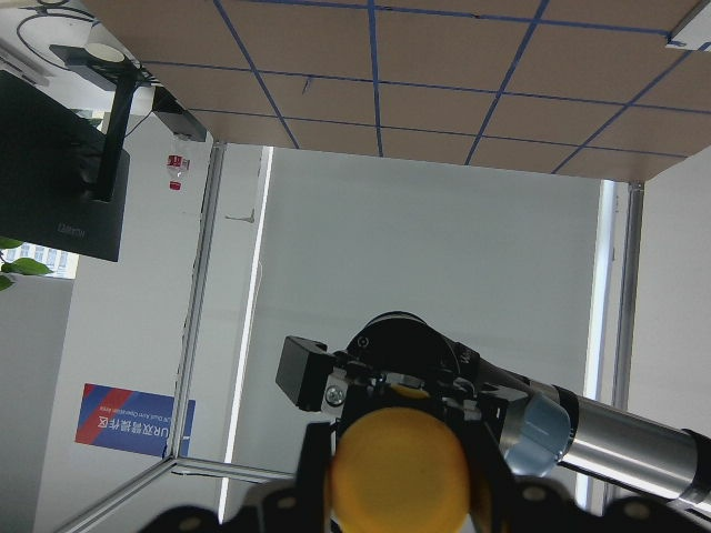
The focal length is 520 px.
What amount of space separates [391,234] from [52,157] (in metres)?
1.639

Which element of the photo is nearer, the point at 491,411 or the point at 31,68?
the point at 491,411

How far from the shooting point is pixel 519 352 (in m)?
2.456

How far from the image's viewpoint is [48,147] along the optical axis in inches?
44.35

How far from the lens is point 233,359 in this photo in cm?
257.6

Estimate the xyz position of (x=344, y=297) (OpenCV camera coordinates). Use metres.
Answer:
(-0.063, 0.150, 2.542)

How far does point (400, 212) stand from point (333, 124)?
132.4 centimetres

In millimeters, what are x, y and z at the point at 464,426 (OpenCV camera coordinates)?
(33, 49, 157)

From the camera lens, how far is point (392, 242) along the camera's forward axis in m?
2.542

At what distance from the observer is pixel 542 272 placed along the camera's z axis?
2.472 metres

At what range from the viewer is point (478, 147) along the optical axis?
129.2 cm

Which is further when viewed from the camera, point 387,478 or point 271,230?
point 271,230

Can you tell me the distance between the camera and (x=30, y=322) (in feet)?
9.129

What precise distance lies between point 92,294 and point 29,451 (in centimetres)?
91.6

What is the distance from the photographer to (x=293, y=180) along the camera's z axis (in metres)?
2.608

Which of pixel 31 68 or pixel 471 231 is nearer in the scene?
pixel 31 68

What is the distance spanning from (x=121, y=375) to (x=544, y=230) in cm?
223.8

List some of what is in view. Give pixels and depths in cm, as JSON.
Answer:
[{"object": "cap", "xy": [400, 468], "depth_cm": 13.8}]
